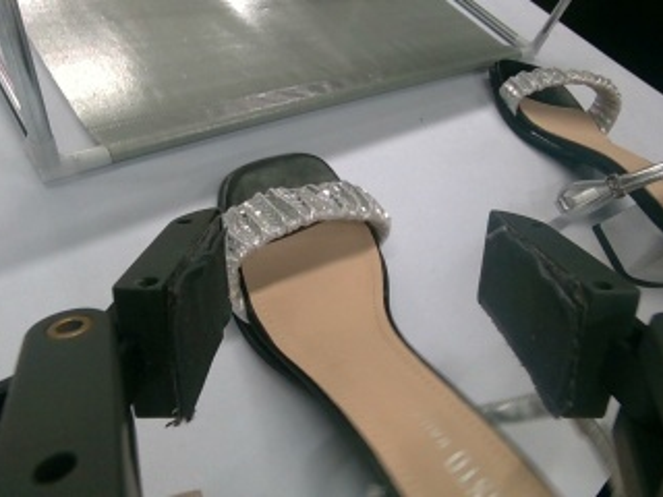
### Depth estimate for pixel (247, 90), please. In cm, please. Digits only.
31.9

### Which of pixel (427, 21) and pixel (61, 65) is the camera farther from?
pixel (427, 21)

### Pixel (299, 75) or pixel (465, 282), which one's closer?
pixel (465, 282)

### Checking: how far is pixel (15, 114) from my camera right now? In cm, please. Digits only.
24.8

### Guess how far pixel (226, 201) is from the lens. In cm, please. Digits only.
24.3

